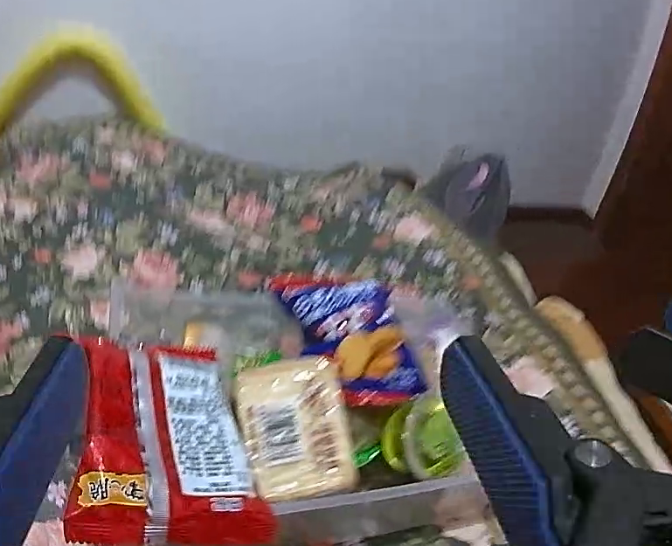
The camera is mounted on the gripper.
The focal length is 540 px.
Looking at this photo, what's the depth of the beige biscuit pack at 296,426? 0.9 feet.
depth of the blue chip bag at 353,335 1.1 feet.
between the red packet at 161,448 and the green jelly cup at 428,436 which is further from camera The green jelly cup.
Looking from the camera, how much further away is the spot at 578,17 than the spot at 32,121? 1.3 feet.
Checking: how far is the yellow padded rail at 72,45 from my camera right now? 3.8 feet.
